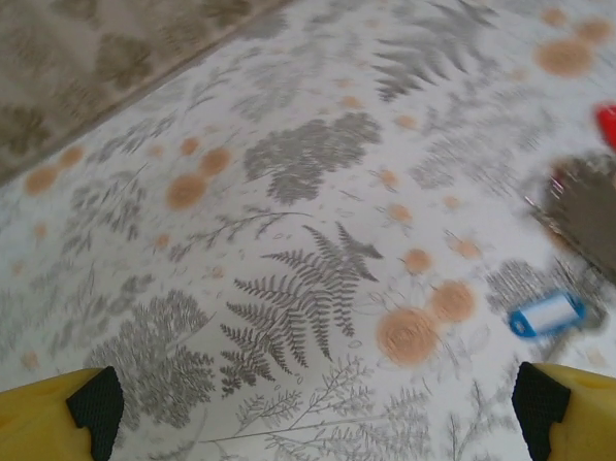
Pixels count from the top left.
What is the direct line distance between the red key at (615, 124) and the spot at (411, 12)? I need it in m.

approx. 0.230 m

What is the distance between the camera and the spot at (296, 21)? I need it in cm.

approx. 46.5 cm

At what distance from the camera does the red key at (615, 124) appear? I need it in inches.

approx. 12.4 in

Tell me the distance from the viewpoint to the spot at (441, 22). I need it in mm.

approx. 414 mm

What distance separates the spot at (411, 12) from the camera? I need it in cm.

approx. 43.0 cm

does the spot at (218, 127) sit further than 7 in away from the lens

yes

